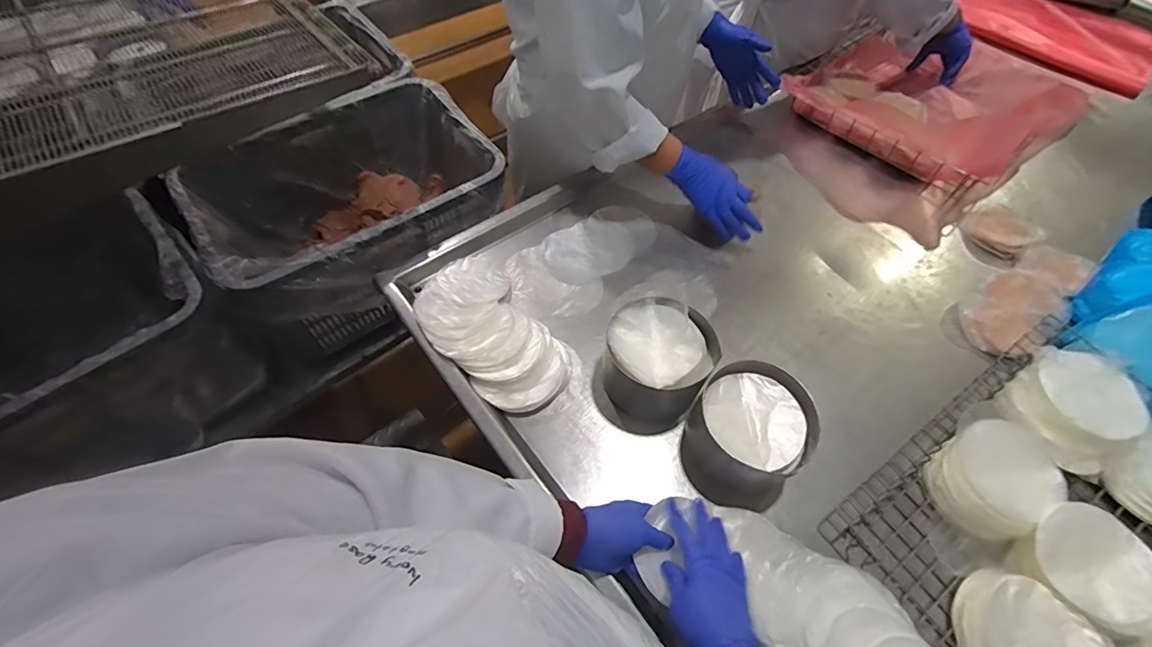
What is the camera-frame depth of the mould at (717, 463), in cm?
63.7
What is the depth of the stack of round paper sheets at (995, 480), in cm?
63.2
